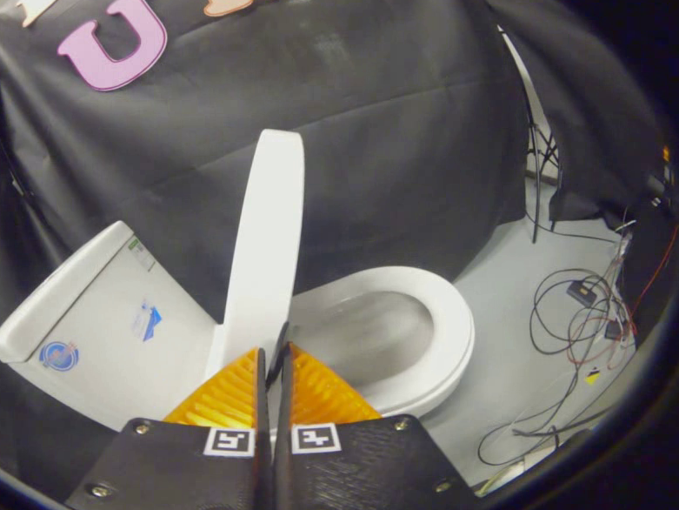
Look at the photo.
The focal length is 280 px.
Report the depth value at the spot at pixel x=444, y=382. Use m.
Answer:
0.34
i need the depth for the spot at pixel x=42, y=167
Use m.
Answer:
0.37
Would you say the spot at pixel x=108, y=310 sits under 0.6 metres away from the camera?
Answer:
yep
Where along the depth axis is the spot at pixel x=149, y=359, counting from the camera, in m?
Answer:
0.32
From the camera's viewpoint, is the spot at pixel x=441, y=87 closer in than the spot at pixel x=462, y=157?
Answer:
yep
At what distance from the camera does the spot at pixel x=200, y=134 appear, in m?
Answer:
0.55
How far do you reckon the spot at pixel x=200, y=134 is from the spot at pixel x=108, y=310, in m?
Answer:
0.49
